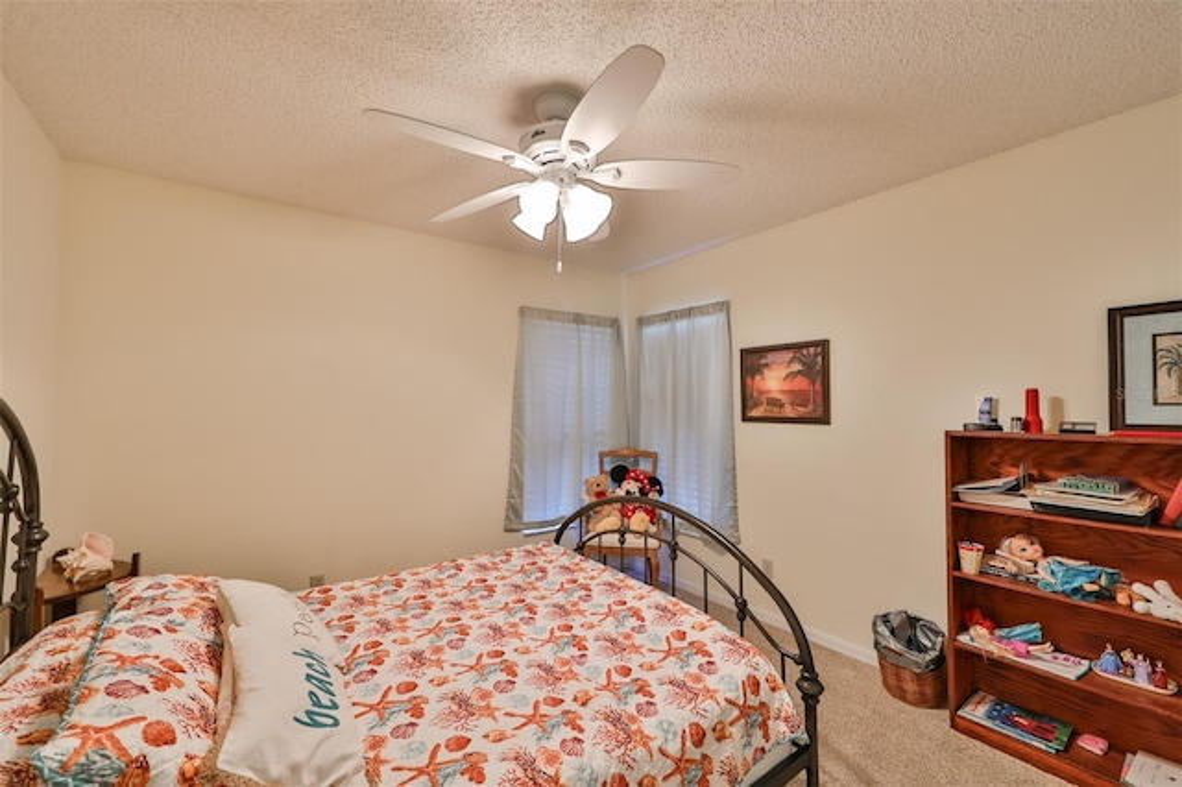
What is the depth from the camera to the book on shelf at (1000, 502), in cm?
206.6
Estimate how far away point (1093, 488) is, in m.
1.845
